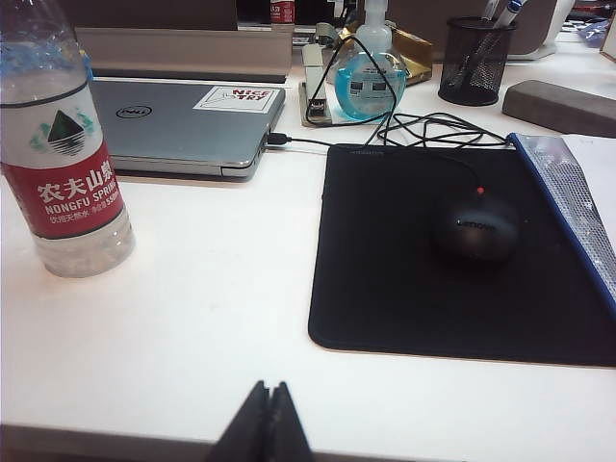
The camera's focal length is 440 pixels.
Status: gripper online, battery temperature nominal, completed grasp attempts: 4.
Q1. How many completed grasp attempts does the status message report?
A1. 4 grasp attempts.

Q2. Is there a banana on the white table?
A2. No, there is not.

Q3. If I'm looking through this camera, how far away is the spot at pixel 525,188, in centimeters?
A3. 42.0 centimeters.

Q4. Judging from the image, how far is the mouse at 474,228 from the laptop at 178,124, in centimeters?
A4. 33.9 centimeters.

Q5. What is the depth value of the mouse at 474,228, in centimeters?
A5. 31.9 centimeters.

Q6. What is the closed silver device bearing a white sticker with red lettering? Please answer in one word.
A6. Laptop

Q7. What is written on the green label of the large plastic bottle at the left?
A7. The label is mainly red; it reads "Nongfu Spring".

